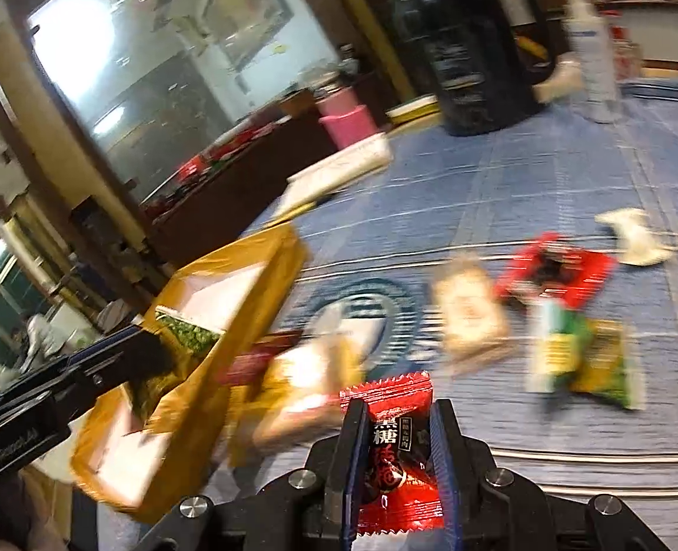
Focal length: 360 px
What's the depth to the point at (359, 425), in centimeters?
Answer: 10.1 cm or so.
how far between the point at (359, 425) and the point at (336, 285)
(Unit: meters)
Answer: Estimated: 0.227 m.
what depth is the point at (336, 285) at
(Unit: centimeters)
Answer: Around 32.4 cm.
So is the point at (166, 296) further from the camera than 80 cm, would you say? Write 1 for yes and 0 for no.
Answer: 0
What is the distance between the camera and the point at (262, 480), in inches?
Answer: That's 7.9 in.
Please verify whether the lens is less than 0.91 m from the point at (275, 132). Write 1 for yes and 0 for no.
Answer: 0
